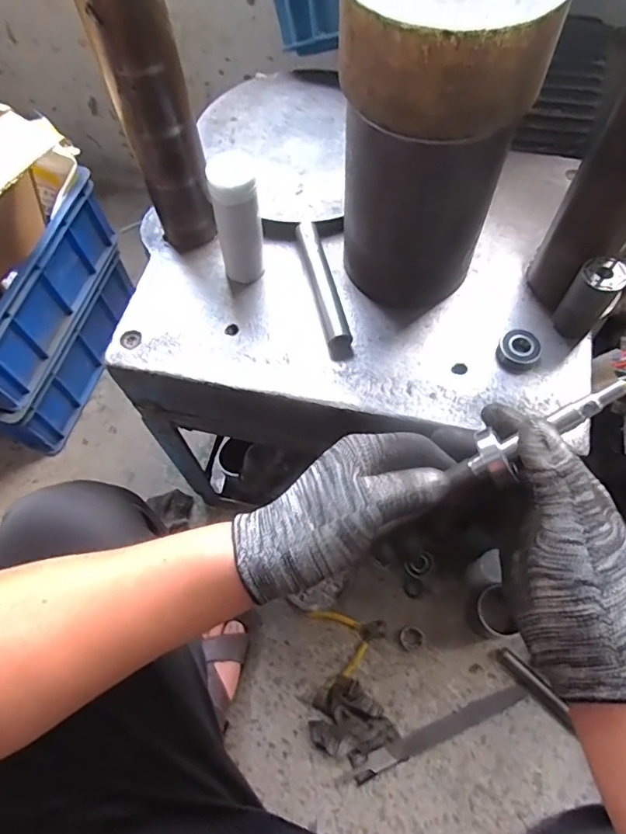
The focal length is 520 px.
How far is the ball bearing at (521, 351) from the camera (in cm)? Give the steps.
Endpoints: (495, 351), (541, 351)
Actual span ≈ 4.3 cm
Span in pixels = 541 - 495 = 46 px
Distance = focal length · actual span / span in pixels = 520 · 4.3 / 46 = 48.6 cm
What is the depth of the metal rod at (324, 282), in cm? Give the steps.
Endpoints: (302, 221), (345, 359)
Actual span ≈ 14.7 cm
Span in pixels = √((345 - 302)² + (359 - 221)²) = 145 px
Distance = focal length · actual span / span in pixels = 520 · 14.7 / 145 = 52.7 cm
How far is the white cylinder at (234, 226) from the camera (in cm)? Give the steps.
Endpoints: (227, 151), (245, 285)
Actual span ≈ 13.0 cm
Span in pixels = √((245 - 227)² + (285 - 151)²) = 135 px
Distance = focal length · actual span / span in pixels = 520 · 13.0 / 135 = 50.1 cm
